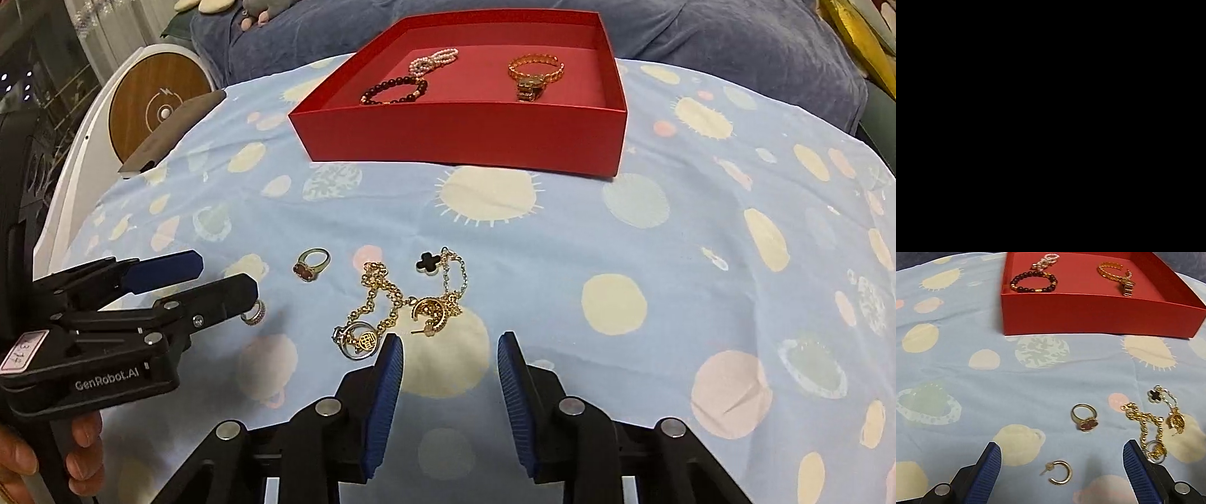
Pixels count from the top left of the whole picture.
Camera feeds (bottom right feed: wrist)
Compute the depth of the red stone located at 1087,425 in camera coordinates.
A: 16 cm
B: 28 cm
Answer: A: 16 cm
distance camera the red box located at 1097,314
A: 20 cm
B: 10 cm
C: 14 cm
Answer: A: 20 cm
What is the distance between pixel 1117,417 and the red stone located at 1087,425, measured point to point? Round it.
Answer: 3 cm.
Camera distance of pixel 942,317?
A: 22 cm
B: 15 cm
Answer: A: 22 cm
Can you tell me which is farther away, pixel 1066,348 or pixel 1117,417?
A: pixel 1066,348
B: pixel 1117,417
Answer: A: pixel 1066,348
